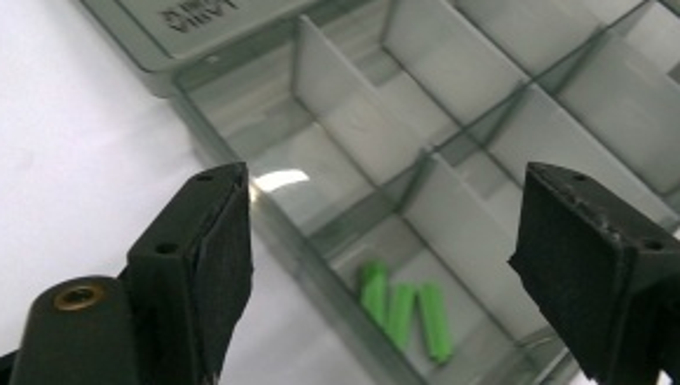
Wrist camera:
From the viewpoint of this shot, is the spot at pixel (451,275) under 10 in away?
Yes
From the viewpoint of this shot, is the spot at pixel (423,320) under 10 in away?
Yes
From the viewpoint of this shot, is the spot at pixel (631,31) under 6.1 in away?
No
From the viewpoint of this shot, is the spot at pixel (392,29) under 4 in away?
No
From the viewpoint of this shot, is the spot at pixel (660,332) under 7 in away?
Yes
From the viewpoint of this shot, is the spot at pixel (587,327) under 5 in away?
Yes
